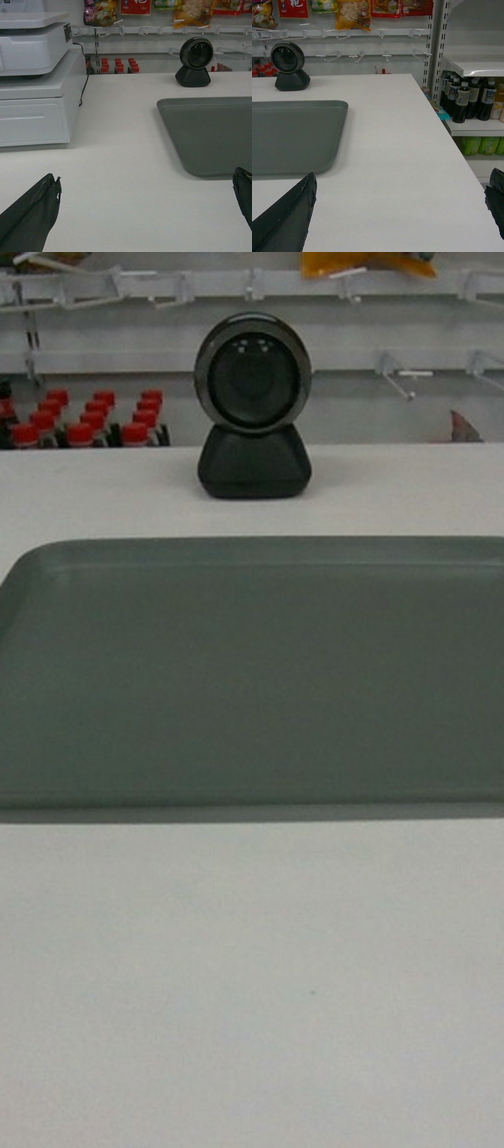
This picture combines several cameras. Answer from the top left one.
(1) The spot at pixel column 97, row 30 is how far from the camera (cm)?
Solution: 108
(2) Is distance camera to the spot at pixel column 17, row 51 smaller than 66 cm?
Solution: yes
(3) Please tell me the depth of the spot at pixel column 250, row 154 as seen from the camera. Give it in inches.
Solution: 14
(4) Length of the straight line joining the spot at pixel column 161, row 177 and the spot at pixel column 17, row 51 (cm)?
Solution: 26
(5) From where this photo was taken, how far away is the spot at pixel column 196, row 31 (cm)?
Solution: 111
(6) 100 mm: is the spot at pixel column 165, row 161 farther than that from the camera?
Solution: yes
